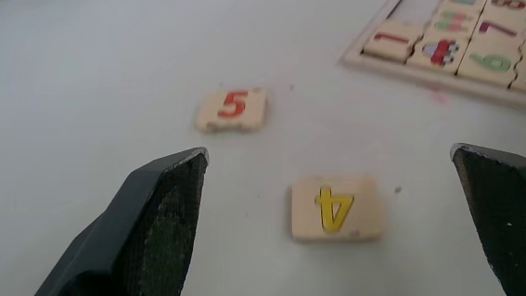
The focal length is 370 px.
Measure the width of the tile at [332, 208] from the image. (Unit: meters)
Maybe 0.035 meters.
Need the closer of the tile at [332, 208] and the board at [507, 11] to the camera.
The closer one is the tile.
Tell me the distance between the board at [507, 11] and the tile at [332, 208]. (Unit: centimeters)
18.9 centimeters or so.
